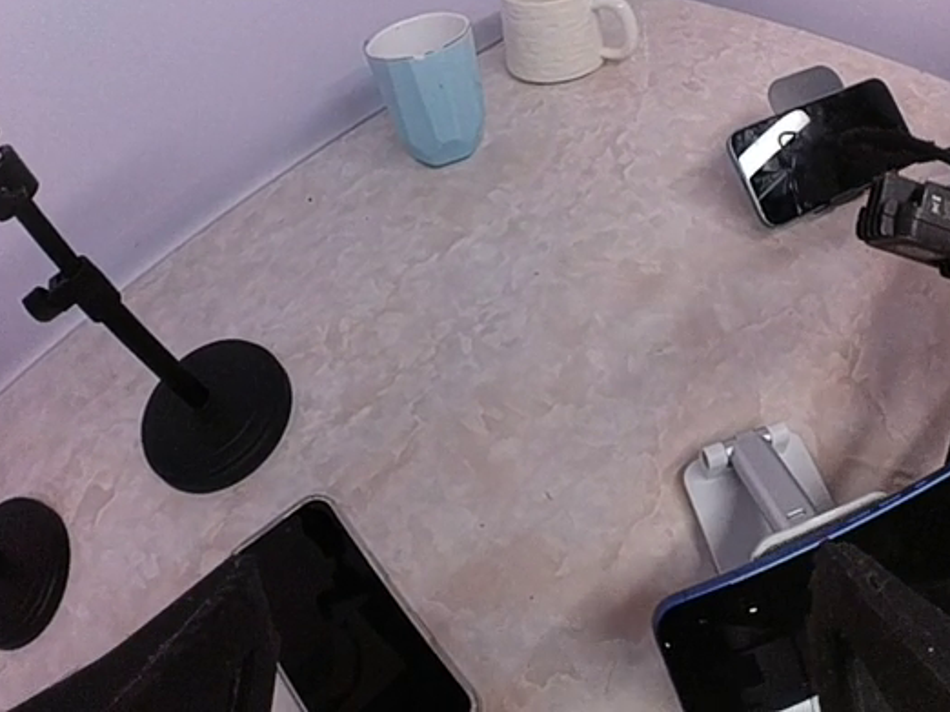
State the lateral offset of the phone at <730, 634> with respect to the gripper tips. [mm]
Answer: right by 70 mm
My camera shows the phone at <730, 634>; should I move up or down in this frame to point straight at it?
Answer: down
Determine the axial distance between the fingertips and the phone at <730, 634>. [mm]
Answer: around 59 mm
